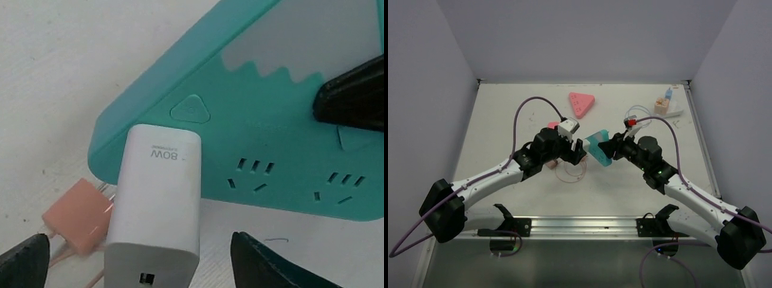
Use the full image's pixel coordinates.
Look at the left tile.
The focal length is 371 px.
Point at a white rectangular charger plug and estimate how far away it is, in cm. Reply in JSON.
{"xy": [155, 213], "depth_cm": 12.4}
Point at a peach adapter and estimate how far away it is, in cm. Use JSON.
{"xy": [78, 226], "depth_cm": 26.2}
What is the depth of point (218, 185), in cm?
16.9
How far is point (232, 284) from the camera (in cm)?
30.6
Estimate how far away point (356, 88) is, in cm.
12.0
